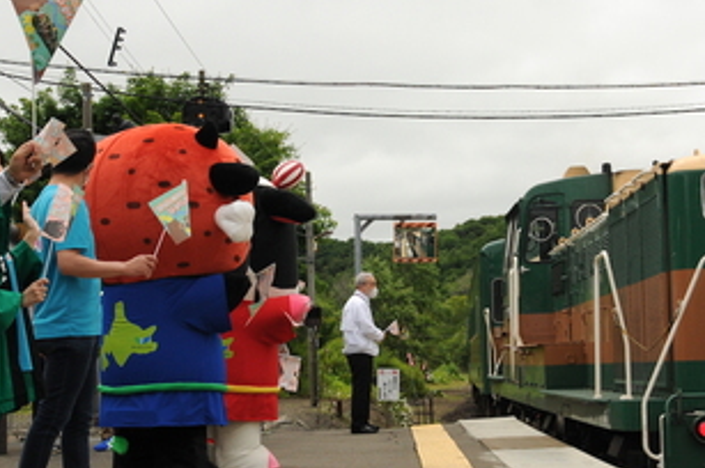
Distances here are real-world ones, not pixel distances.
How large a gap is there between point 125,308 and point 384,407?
1979 cm

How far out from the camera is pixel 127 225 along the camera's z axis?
711cm

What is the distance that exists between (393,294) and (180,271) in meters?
31.6

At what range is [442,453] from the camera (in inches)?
395

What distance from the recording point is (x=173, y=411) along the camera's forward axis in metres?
6.96

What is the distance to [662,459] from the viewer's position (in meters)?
7.37

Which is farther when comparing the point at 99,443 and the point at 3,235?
the point at 99,443

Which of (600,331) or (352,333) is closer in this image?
(600,331)

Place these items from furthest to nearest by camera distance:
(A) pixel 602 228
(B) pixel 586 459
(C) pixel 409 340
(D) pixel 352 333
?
(C) pixel 409 340 > (D) pixel 352 333 > (A) pixel 602 228 > (B) pixel 586 459

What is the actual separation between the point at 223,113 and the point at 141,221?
126 centimetres

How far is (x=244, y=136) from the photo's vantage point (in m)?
35.7

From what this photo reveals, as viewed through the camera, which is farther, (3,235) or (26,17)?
(26,17)

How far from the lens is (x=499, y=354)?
56.4 feet

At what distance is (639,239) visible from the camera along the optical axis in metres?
9.05

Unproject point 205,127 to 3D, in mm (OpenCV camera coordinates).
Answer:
(-865, -633, 7323)

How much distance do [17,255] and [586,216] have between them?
894cm

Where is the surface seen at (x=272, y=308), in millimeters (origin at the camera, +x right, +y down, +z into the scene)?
(-547, 509, 8559)

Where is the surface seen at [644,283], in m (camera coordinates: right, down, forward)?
(2.14, 0.36, 8.93)

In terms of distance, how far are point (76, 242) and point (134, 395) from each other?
3.92ft

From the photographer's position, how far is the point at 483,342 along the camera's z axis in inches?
790

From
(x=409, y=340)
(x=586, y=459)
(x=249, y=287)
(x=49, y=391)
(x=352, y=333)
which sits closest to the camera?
(x=49, y=391)

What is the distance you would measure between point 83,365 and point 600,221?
19.8 ft

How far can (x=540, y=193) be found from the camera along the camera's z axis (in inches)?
543
